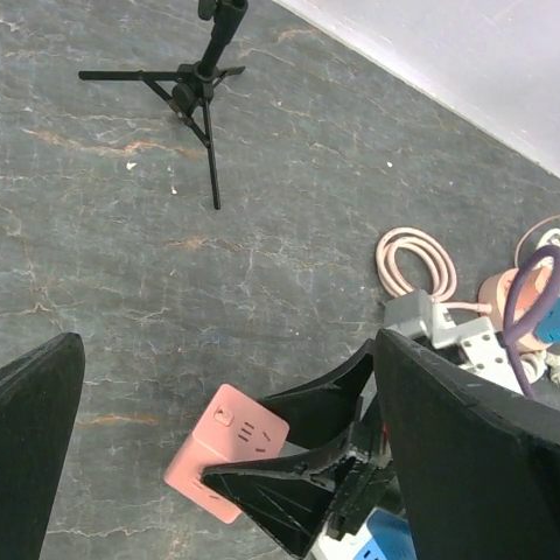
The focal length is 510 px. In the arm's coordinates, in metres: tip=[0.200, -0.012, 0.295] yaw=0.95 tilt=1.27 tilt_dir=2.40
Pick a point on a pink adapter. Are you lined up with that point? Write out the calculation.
Pink adapter: at (226, 449)
Spot straight below the gripper: (92, 426)
Gap right in the image: about 0.074 m
Gap up in the image: about -0.021 m
Image right, in the arm's axes = (cos(yaw), sin(yaw)) = (cos(0.95), sin(0.95)) = (0.582, 0.813)
Image up, in the arm's axes = (-sin(yaw), cos(yaw)) = (-0.813, 0.582)
Move = gap right * image right + gap up * image up = 0.074 * (0.582, 0.813) + (-0.021) * (-0.813, 0.582) = (0.060, 0.048) m
Target = tip + move = (0.200, -0.012) + (0.060, 0.048) = (0.260, 0.036) m
Distance to move = sqrt(0.060^2 + 0.048^2) = 0.077 m
Lined up (within 0.02 m)? 0.077 >= 0.02, so no
